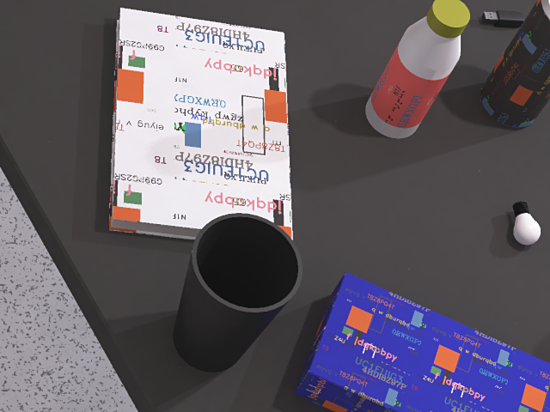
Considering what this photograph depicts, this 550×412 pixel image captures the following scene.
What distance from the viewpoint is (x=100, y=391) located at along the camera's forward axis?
1716 mm

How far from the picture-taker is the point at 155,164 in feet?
3.58

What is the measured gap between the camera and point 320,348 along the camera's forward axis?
102.0 centimetres

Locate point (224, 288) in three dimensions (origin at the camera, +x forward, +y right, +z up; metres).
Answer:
(1.033, -0.036, -0.059)

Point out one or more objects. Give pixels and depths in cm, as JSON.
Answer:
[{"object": "book", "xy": [197, 125], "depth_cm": 112.0}, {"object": "cup", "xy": [239, 276], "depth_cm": 101.9}]

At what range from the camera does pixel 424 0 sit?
1280mm

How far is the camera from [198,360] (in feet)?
3.33

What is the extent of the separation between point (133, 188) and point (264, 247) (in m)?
0.14

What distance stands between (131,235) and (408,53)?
0.25 m

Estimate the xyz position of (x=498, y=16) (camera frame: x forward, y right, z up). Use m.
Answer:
(1.278, 0.196, 0.166)

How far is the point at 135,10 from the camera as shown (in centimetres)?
116.4

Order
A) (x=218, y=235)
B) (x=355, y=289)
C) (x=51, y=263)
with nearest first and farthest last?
(x=218, y=235), (x=355, y=289), (x=51, y=263)

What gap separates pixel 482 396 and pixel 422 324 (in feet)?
0.22

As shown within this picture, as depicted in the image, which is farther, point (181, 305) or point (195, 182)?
point (195, 182)

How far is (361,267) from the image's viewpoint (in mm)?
1111

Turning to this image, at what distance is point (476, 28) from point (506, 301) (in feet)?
0.90

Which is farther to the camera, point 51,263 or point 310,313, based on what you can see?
point 51,263

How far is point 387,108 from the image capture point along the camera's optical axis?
116.3 cm
